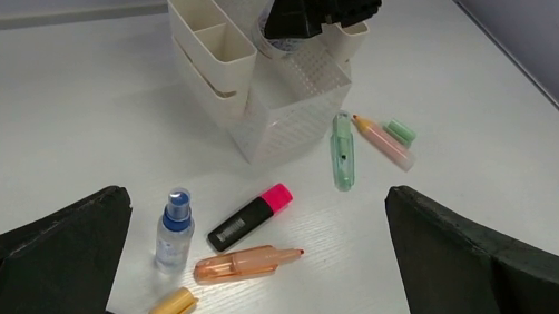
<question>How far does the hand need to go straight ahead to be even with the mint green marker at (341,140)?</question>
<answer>around 28.2 cm</answer>
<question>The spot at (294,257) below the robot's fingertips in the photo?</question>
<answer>yes</answer>
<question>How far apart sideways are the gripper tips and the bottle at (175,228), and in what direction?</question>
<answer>left: 7.4 cm</answer>
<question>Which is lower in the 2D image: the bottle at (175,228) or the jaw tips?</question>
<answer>the bottle at (175,228)</answer>
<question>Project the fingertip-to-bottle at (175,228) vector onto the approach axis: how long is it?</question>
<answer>around 9.0 cm</answer>
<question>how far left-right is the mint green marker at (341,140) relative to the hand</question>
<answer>right: 9.5 cm</answer>
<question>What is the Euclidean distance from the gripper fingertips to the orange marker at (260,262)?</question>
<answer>around 30.8 cm</answer>
